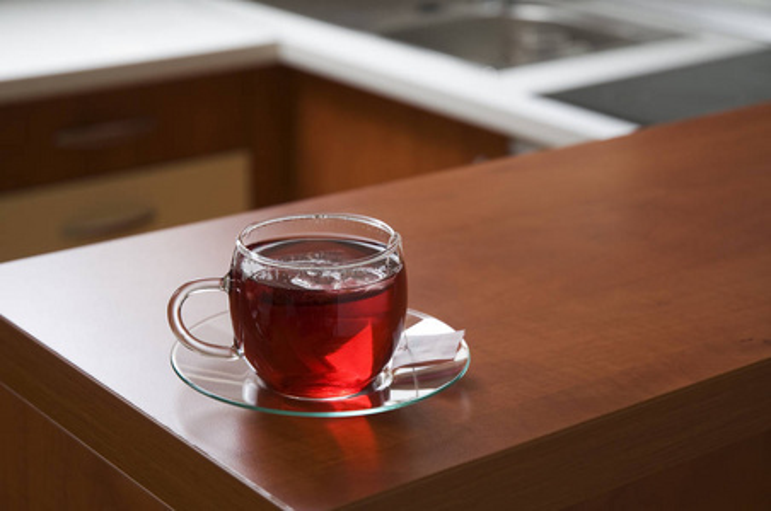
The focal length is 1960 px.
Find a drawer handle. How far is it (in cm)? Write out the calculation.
Pixel: (103, 133)
Edges: (55, 142), (154, 125)
Apparent size = √((154 − 55)² + (142 − 125)²) = 100 px
True size ≈ 11.6 cm
Depth = focal length × true size ÷ apparent size = 1960 × 11.6 ÷ 100 = 227.4 cm
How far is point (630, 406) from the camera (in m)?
0.968
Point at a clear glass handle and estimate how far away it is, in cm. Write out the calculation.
Pixel: (185, 329)
Edges: (186, 283), (207, 353)
Apparent size = √((207 − 186)² + (353 − 283)²) = 73 px
True size ≈ 3.6 cm
Depth = focal length × true size ÷ apparent size = 1960 × 3.6 ÷ 73 = 96.7 cm
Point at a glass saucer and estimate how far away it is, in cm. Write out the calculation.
Pixel: (273, 402)
Edges: (174, 368), (457, 378)
Apparent size = √((457 − 174)² + (378 − 368)²) = 283 px
True size ≈ 14.1 cm
Depth = focal length × true size ÷ apparent size = 1960 × 14.1 ÷ 283 = 97.7 cm
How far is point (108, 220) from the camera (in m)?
2.314
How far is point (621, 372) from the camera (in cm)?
100.3
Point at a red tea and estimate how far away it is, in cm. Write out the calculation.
Pixel: (318, 315)
Edges: (232, 321), (405, 310)
Apparent size = √((405 − 232)² + (321 − 310)²) = 173 px
True size ≈ 8.3 cm
Depth = focal length × true size ÷ apparent size = 1960 × 8.3 ÷ 173 = 94.0 cm
